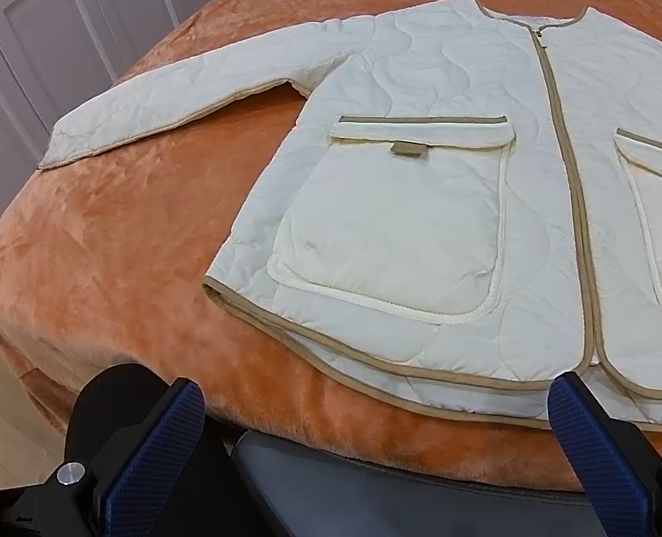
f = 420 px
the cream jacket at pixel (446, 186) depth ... 30.2cm
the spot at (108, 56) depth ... 116.9cm
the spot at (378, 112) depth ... 38.1cm
